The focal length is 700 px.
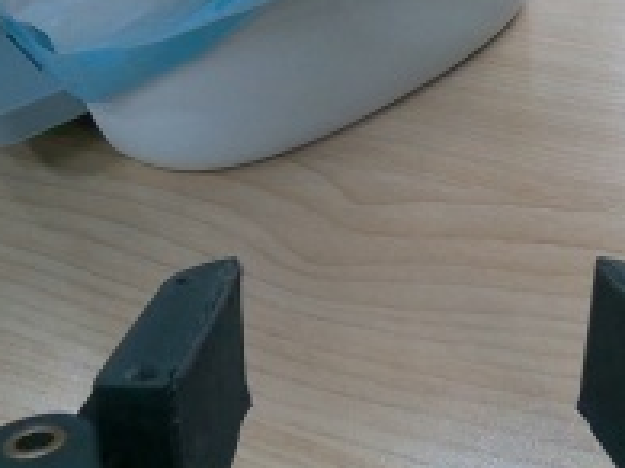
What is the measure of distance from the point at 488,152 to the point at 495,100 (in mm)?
25

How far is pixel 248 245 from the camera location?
195 mm

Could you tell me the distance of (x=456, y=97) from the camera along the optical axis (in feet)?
0.742

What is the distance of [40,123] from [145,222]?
43mm

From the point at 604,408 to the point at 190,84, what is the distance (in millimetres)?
136

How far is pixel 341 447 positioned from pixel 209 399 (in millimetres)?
72

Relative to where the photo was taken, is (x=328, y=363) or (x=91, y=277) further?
(x=91, y=277)

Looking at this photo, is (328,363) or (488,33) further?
(488,33)

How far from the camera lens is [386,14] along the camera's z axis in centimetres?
20.0

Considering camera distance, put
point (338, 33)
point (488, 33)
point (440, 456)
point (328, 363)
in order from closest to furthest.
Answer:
point (440, 456)
point (328, 363)
point (338, 33)
point (488, 33)

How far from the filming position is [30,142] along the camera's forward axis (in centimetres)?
24.9

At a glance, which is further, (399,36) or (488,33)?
(488,33)

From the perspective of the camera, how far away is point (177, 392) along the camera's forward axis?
70mm

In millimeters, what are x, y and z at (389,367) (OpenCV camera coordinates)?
(18, 31, 159)

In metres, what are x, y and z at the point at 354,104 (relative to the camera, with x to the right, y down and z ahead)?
(0.013, -0.039, 0.214)

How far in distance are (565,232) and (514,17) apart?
109mm

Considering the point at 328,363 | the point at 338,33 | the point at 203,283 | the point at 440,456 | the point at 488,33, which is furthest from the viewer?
the point at 488,33

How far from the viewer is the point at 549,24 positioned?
247mm

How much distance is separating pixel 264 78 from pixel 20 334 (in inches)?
3.69

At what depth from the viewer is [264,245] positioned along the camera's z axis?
0.194 meters

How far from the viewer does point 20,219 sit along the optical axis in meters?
0.220

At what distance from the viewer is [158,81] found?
0.189 meters

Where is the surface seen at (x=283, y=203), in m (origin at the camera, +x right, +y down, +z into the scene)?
(-0.008, -0.009, 0.204)
